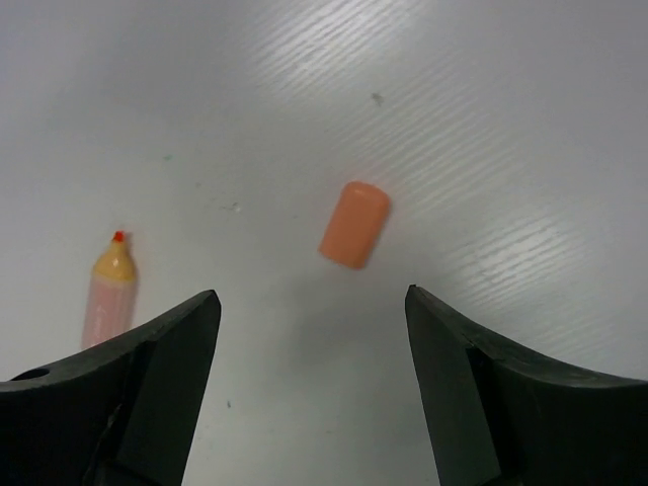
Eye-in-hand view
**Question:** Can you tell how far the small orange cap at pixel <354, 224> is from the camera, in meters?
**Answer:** Roughly 0.195 m from the viewpoint.

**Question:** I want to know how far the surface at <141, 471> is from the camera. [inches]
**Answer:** Around 3.5 in.

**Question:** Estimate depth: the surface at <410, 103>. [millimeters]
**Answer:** The surface at <410, 103> sits about 193 mm away.

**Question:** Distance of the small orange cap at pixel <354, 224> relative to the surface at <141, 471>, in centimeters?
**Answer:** Close to 13.4 cm.

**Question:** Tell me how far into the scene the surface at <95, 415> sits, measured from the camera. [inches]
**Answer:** Depth: 2.8 in.

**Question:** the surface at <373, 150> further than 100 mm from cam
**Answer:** Yes.

